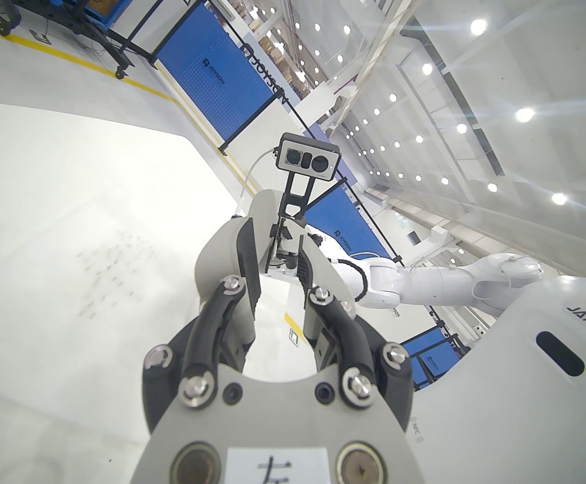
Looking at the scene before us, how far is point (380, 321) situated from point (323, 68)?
753.1cm

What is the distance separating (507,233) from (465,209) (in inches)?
45.66

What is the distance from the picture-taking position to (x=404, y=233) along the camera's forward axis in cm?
657.8

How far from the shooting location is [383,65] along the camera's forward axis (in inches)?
216.35

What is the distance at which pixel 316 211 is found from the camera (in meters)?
3.387

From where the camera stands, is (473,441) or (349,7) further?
(349,7)

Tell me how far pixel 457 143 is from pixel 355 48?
3.763 meters

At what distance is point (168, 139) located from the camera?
1.938ft

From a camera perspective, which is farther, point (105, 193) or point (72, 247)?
point (105, 193)

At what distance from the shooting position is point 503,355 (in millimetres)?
319

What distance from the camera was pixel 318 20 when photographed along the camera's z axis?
5948 millimetres

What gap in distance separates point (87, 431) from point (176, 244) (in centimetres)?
27.9

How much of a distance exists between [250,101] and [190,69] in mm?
926

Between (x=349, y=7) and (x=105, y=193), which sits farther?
(x=349, y=7)

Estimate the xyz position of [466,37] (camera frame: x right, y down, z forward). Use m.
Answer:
(3.406, -3.850, 3.645)

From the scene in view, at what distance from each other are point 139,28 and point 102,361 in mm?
3392

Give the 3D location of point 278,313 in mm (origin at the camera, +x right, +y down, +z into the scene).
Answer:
(-18, 186, 580)

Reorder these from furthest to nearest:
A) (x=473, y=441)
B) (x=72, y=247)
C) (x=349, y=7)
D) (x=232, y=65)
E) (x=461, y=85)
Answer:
(x=349, y=7) > (x=461, y=85) > (x=232, y=65) > (x=473, y=441) > (x=72, y=247)

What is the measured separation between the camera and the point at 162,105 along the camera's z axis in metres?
2.389

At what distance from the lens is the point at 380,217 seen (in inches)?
263.94

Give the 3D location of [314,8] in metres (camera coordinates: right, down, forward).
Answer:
(0.837, -6.622, 5.756)

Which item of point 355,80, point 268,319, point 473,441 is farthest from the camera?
point 355,80

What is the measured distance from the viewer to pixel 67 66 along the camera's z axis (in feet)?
4.560
